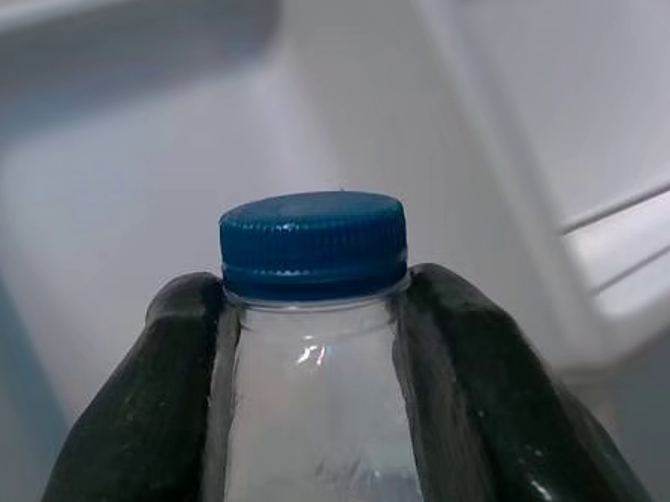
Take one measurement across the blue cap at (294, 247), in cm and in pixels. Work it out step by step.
Real size ≈ 2.8 cm
Opposite edges: (219, 251), (406, 242)
Size in pixels = √((406 − 219)² + (251 − 242)²) = 187 px
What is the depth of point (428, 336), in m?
0.079
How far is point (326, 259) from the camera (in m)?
0.083
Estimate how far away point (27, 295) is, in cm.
15.0
